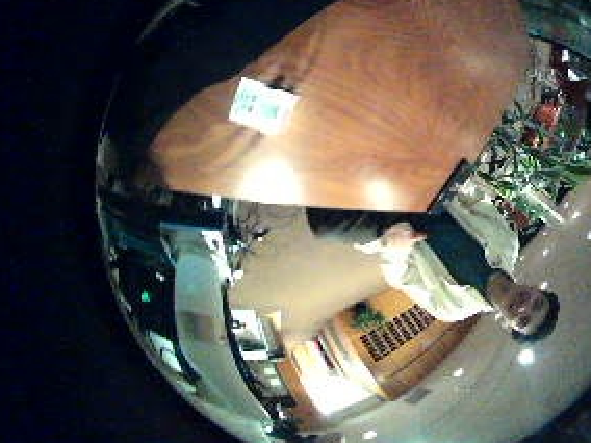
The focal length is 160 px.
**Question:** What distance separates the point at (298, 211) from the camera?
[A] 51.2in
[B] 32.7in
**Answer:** [A]

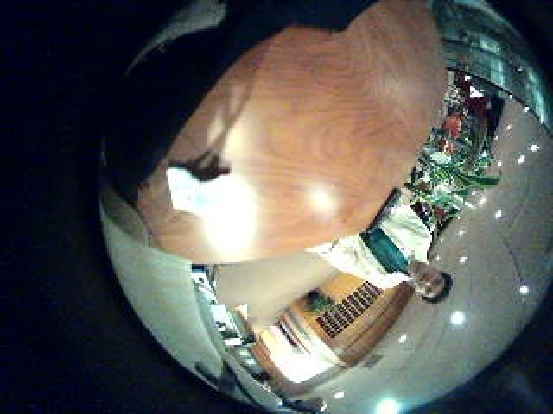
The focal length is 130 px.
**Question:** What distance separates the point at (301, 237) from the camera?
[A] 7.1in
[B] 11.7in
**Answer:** [A]

